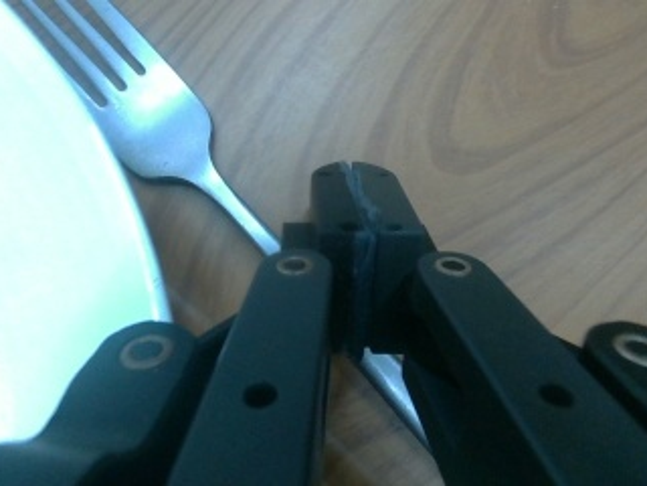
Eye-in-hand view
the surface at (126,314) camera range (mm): 74
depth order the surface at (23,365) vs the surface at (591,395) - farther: surface at (23,365)
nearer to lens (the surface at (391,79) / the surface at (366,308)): surface at (366,308)
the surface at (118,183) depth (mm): 74
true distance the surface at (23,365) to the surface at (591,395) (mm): 89
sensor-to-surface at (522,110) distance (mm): 121
